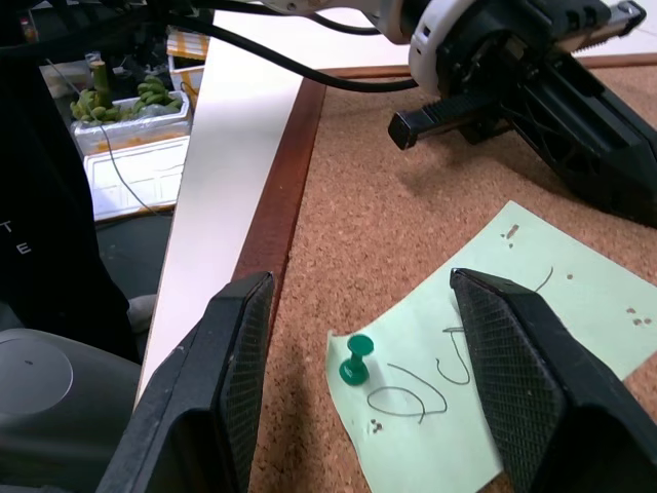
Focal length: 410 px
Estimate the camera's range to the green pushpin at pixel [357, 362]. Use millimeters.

The depth is 104 millimeters.

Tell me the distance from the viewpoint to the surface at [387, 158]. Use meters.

0.193 meters or so.

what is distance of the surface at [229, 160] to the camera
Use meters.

About 0.226 meters from the camera.

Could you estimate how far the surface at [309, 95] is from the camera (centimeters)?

Estimated at 25.8 centimeters.

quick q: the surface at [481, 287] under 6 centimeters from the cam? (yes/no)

No.

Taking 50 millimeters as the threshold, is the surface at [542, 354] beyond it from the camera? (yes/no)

Yes.

